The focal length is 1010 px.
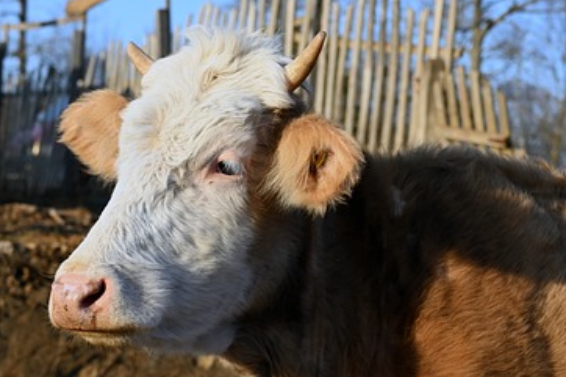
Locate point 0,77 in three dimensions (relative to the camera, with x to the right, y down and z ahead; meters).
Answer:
(-4.05, -1.60, 14.67)

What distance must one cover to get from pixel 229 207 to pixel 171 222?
0.21 meters

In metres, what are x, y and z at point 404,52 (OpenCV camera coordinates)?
(1.24, -1.39, 10.29)

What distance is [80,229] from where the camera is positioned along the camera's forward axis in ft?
32.2

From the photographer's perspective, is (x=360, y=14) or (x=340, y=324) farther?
(x=360, y=14)

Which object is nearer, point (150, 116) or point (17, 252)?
point (150, 116)

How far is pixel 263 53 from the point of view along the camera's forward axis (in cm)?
382

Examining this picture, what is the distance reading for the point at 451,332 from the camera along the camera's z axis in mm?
3566

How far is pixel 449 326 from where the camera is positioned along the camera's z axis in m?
3.58

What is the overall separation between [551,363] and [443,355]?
435 mm

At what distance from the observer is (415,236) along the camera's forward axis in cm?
381

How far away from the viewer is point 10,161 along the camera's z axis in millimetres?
14493

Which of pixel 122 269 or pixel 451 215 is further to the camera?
pixel 451 215

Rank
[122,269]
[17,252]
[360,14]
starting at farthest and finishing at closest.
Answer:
[360,14] > [17,252] > [122,269]

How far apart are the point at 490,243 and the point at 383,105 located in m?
6.68

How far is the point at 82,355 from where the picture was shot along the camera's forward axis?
7855 millimetres

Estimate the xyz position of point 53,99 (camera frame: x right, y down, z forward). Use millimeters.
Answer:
(-3148, -1226, 14013)

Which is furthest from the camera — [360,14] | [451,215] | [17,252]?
[360,14]

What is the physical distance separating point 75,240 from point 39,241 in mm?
360

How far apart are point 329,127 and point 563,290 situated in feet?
3.63

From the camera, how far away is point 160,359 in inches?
317

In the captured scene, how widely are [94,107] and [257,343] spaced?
124cm

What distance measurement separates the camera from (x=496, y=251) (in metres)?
3.77
